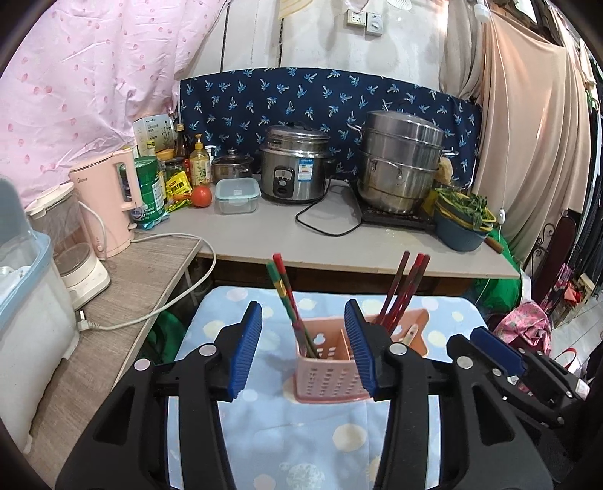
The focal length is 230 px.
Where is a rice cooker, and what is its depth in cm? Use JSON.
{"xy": [296, 155], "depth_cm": 70.7}
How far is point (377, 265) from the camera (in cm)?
55.9
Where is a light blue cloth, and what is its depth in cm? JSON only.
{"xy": [281, 443], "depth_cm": 23.9}
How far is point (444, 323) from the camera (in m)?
0.43
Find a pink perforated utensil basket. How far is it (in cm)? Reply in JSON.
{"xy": [329, 380], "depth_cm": 25.6}
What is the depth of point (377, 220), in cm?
72.0
